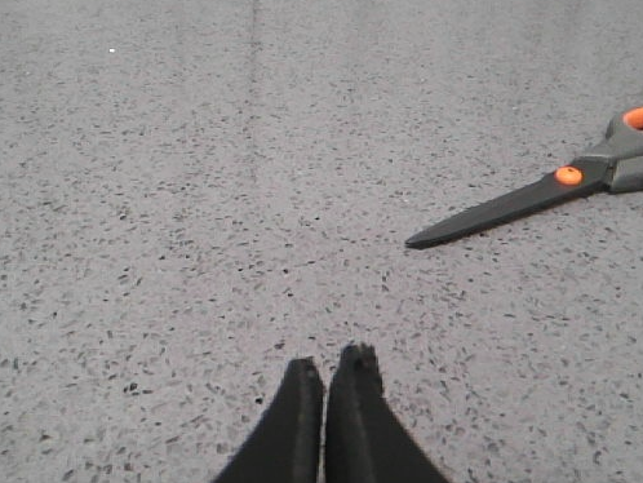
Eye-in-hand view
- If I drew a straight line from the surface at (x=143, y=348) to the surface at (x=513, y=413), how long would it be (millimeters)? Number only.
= 101
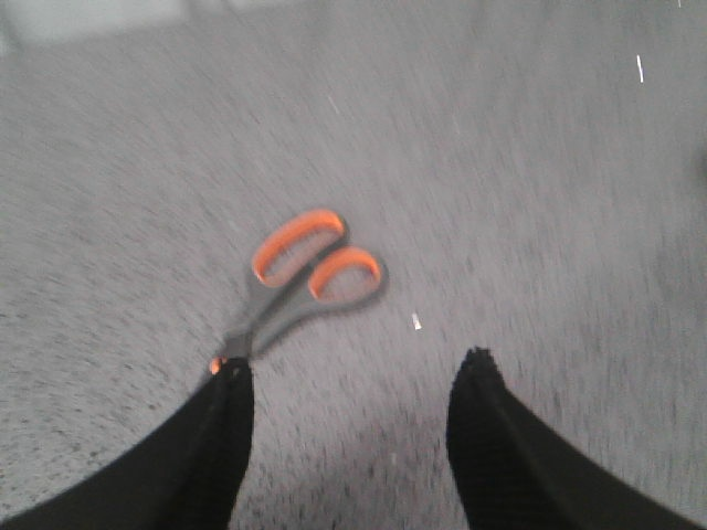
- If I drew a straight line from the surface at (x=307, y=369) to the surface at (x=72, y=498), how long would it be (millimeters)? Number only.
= 229
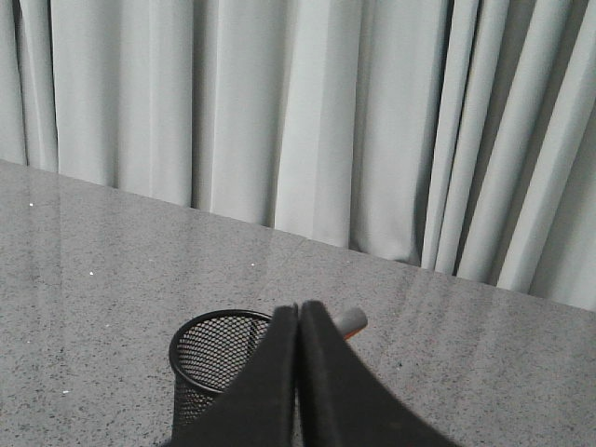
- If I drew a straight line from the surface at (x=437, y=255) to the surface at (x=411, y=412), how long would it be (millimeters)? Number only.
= 685
